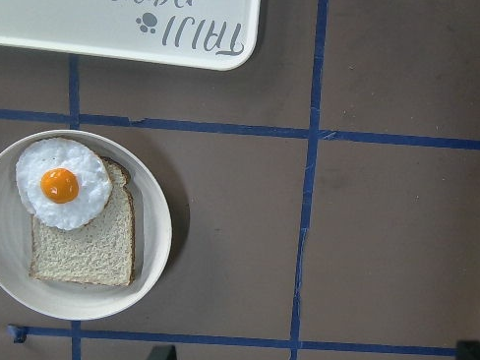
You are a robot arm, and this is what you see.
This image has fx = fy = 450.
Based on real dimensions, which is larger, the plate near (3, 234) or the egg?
plate
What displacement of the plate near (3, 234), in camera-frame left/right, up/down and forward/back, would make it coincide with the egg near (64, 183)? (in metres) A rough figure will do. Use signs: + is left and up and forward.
-0.08, 0.05, -0.03
